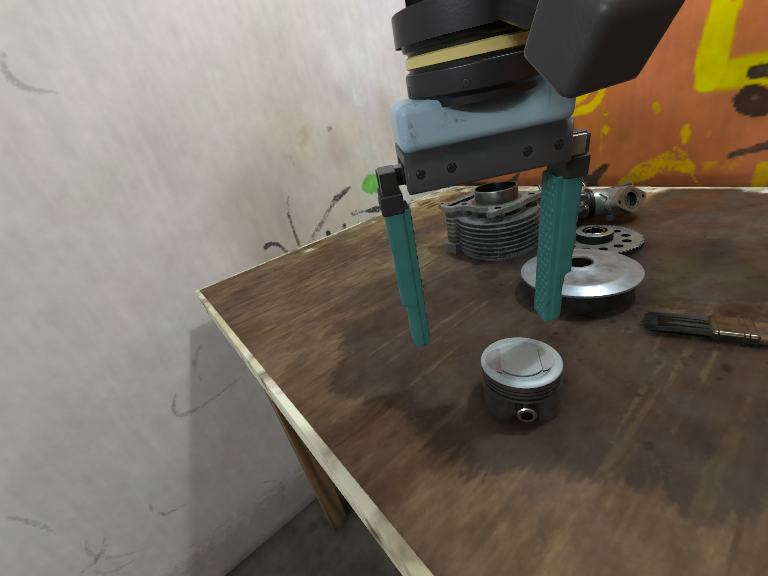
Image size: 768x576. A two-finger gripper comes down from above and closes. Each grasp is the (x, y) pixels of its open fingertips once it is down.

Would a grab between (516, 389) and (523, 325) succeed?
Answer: No

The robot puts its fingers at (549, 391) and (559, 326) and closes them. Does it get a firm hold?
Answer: No

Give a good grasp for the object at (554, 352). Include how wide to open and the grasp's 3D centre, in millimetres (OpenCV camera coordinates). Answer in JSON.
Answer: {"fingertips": [[469, 386], [578, 393]], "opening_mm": 76, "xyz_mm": [103, 76, 252]}

